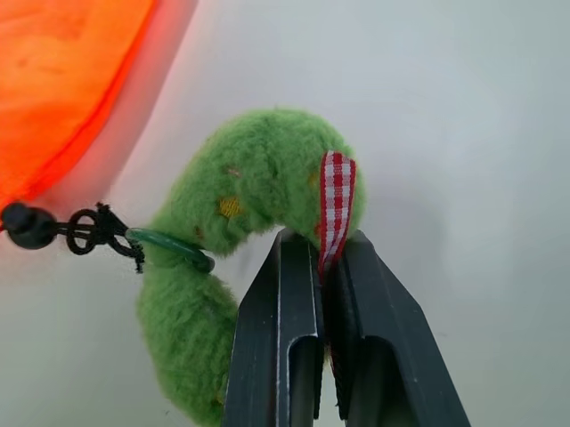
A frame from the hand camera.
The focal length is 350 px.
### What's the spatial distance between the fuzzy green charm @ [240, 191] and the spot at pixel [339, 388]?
approx. 1.8 inches

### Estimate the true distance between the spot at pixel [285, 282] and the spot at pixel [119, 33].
approx. 7.2 inches

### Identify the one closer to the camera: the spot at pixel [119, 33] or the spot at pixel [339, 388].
the spot at pixel [339, 388]

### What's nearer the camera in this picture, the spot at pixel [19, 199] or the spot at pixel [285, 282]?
the spot at pixel [285, 282]

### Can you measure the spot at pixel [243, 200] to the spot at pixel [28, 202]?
approx. 5.3 inches

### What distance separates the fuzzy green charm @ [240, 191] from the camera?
approx. 3.2 inches

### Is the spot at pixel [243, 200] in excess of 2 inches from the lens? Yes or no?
yes

